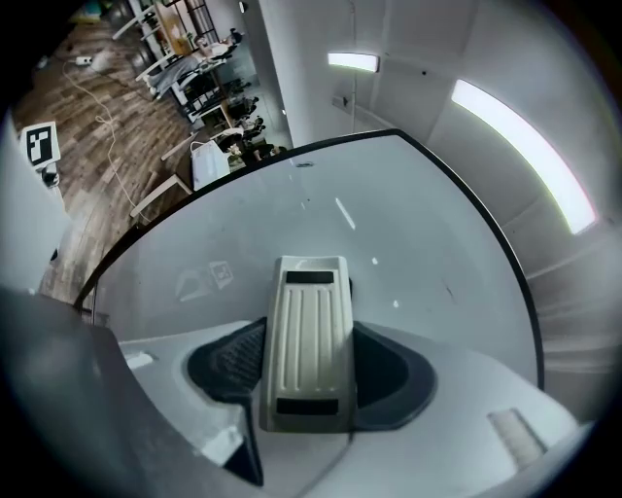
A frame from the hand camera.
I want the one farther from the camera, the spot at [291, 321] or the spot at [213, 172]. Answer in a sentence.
The spot at [213, 172] is further.
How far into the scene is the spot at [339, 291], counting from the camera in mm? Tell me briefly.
Close to 95 mm.
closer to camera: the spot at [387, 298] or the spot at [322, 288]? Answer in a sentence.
The spot at [322, 288] sits closer.
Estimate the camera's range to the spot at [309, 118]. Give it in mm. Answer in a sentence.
The camera is 2904 mm from the spot at [309, 118].
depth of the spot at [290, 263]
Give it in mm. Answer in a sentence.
It's roughly 102 mm from the lens.
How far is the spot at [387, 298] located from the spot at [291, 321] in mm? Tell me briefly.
Best guess: 85 mm.
